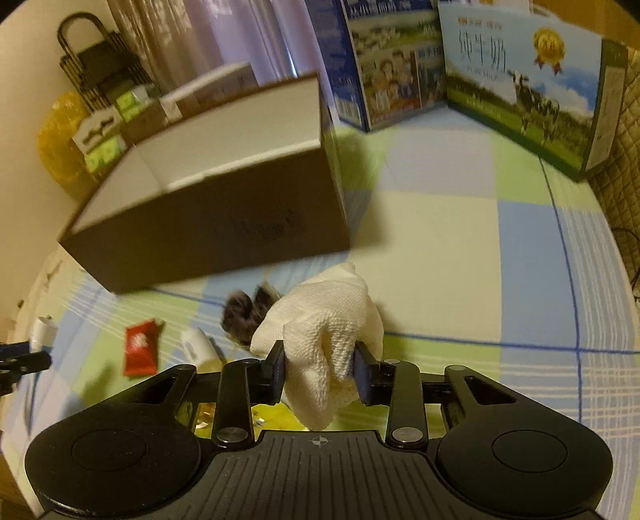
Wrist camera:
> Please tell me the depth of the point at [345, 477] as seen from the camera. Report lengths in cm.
4.5cm.
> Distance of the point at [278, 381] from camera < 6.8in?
Yes.
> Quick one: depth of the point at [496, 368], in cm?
18.7cm.
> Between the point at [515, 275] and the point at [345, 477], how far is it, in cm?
24.9cm.
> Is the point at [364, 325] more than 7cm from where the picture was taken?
Yes.
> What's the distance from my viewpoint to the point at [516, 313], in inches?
8.1in.
